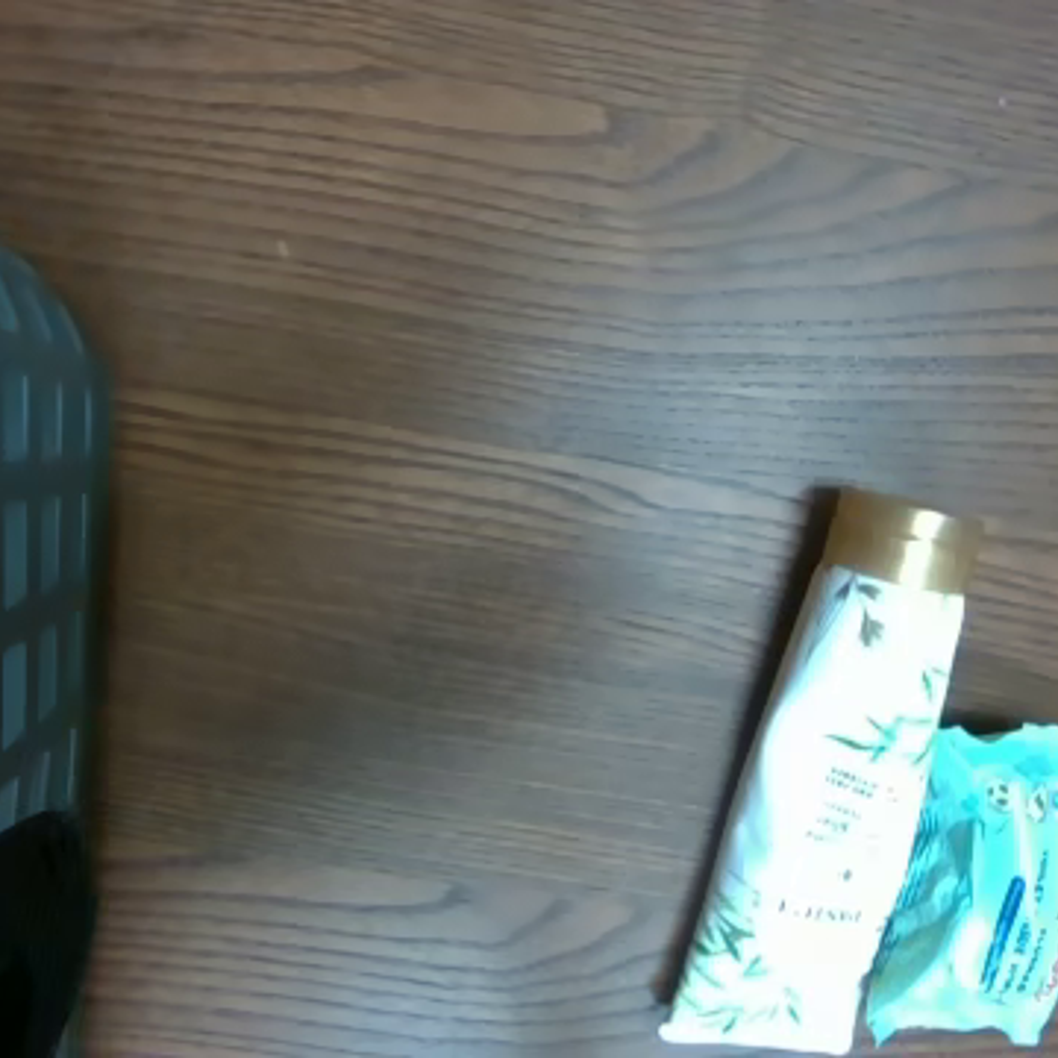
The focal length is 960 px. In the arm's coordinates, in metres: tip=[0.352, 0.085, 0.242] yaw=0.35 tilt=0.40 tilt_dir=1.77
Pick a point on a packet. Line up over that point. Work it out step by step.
Packet: at (980, 944)
Spot straight below the gripper: (536, 586)
Error right in the picture ≈ 0.155 m
Error up in the picture ≈ -0.121 m
Picture right, in the arm's axes = (cos(yaw), sin(yaw)) = (cos(0.35), sin(0.35)) = (0.939, 0.343)
Picture up, in the arm's axes = (-sin(yaw), cos(yaw)) = (-0.343, 0.939)
Move = error right · picture right + error up · picture up = 0.155 · (0.939, 0.343) + (-0.121) · (-0.343, 0.939) = (0.187, -0.060) m
New position = tip + move = (0.352, 0.085) + (0.187, -0.060) = (0.539, 0.025) m
Distance to move = √(0.187² + (-0.060)²) = 0.196 m
Lined up before the move (within 0.02 m)? 0.196 ≥ 0.02, so no
